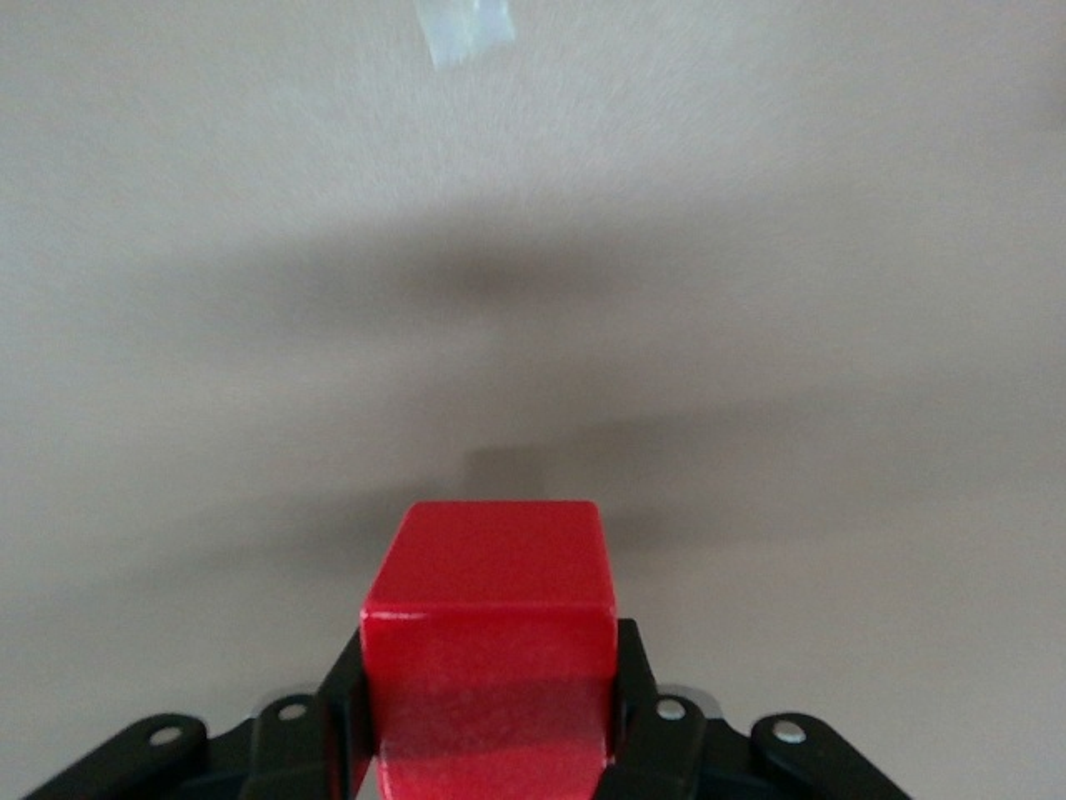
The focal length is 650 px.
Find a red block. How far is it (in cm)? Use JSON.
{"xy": [490, 625], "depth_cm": 12.6}
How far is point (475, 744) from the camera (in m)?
0.133
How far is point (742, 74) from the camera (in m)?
0.171
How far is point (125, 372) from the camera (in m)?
0.189
